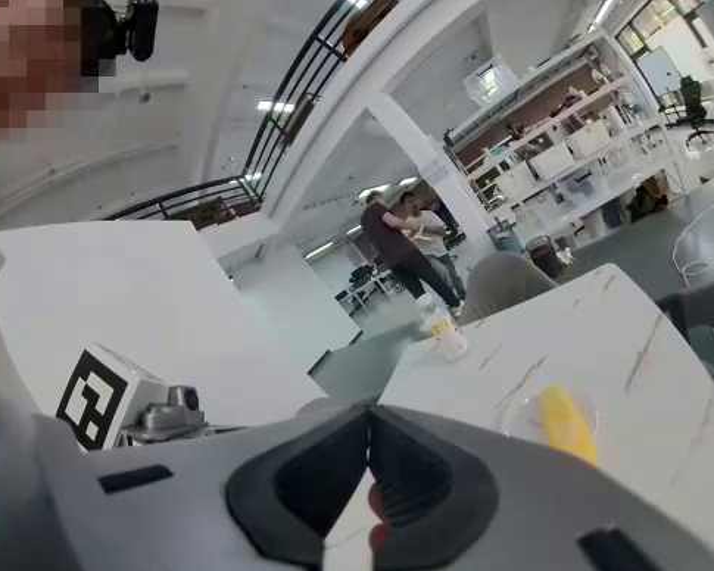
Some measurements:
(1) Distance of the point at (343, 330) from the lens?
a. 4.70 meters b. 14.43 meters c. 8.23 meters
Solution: a
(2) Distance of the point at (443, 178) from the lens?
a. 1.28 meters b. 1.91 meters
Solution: b
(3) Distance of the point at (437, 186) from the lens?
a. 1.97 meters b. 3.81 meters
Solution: a
